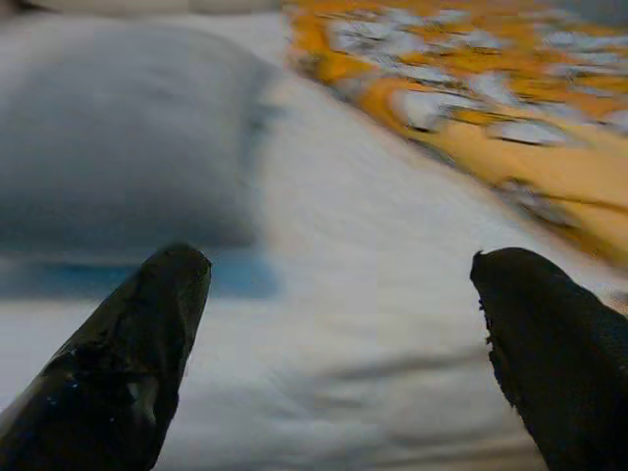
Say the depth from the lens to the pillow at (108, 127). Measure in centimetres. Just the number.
27.4
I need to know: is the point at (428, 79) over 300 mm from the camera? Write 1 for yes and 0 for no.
1
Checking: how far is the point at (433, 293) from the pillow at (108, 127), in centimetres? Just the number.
27.6
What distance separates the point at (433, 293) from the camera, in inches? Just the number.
13.0
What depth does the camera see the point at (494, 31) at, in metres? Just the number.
0.938
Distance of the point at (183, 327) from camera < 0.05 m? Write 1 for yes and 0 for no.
0
